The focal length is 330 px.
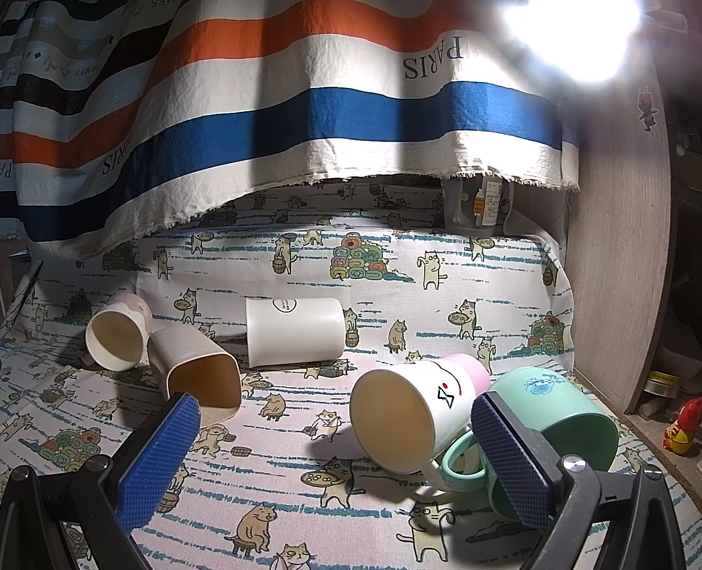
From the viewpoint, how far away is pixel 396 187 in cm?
55.9

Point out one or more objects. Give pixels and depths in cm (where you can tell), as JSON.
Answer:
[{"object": "green mug", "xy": [554, 419], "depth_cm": 14.0}, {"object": "bright lamp", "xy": [576, 21]}, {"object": "wooden side panel", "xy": [618, 269]}, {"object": "white-and-pink mug", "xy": [406, 419], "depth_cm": 19.9}]

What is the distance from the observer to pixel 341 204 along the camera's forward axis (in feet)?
1.85

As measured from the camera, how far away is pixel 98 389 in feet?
0.90

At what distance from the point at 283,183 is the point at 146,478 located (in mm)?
366

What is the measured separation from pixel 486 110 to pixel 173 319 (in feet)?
1.66

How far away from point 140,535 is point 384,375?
0.658 feet

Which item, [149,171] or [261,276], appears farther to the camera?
[261,276]

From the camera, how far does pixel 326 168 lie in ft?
1.13

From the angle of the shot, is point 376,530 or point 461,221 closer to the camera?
point 376,530

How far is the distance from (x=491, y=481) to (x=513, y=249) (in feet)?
1.12

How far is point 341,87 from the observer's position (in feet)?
1.07

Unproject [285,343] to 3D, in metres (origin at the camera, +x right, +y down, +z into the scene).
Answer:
(-0.071, 0.063, 0.344)

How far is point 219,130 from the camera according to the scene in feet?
1.08

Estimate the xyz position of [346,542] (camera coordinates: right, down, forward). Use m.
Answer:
(-0.001, 0.151, 0.148)

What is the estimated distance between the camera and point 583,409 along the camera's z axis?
0.14 m

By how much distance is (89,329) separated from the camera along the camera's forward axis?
0.30m
